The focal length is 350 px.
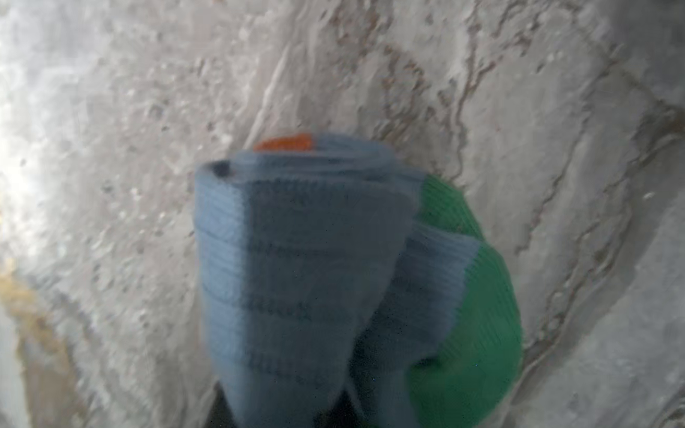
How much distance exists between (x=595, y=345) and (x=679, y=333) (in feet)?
0.19

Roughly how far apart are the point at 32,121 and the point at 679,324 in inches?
10.96

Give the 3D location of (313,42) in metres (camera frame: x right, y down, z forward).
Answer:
(-0.008, -0.044, 0.093)

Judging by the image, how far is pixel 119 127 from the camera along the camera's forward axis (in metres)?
0.08

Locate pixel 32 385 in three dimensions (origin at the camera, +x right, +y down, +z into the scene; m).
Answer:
(-0.082, 0.043, 0.084)

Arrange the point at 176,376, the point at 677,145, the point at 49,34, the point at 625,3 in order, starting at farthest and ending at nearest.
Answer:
1. the point at 677,145
2. the point at 625,3
3. the point at 176,376
4. the point at 49,34

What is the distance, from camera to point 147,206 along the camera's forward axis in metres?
0.09

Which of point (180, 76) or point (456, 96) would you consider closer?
point (180, 76)

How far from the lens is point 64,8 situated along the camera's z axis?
66 mm

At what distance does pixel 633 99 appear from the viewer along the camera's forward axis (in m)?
0.15

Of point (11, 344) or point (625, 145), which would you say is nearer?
point (11, 344)

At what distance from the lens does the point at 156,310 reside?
94mm

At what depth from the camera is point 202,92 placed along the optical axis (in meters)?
0.08

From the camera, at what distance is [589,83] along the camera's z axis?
0.464 feet

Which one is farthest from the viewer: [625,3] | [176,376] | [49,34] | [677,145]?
[677,145]

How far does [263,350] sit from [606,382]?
7.62 inches

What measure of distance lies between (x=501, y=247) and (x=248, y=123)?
0.338 feet

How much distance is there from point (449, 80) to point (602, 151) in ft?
0.25

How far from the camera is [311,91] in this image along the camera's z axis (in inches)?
3.79

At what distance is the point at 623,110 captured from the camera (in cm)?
15.2

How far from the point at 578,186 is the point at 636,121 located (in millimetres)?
33

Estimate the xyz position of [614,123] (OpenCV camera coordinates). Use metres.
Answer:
(0.101, -0.033, 0.152)

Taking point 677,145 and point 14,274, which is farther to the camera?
point 677,145
